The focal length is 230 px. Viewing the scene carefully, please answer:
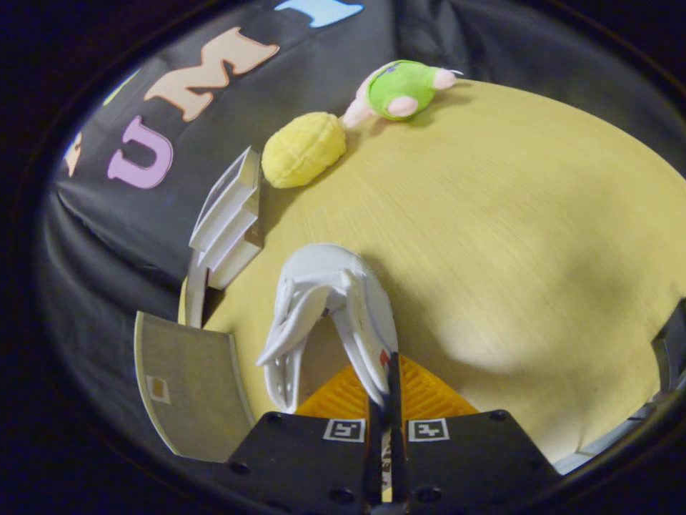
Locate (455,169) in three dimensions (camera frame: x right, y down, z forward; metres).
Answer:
(0.121, -0.117, 0.226)

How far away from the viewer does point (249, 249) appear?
41.2cm

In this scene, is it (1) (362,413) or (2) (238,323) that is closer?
(1) (362,413)

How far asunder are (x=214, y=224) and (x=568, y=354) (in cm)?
49.7

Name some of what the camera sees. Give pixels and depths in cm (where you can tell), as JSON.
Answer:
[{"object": "yellow plush", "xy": [302, 149], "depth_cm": 33.8}, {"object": "open white storage box", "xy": [227, 222], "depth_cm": 37.8}, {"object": "white shoe", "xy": [326, 307]}, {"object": "wooden table", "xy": [534, 235], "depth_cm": 13.9}]

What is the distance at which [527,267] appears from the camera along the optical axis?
0.133 meters

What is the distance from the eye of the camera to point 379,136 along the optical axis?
1.224ft

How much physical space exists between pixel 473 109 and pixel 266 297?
473mm

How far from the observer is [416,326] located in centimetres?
16.8

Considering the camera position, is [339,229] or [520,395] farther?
[339,229]

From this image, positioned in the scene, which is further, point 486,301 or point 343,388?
point 486,301

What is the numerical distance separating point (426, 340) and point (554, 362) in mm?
98

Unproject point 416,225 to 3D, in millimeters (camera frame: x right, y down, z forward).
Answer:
(71, -36, 219)

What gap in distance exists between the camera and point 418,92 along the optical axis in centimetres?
25.5

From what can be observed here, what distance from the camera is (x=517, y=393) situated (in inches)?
3.71

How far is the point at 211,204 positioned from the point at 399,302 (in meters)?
0.442

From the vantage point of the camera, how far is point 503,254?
0.150 meters

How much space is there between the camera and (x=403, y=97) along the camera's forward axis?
0.848 ft
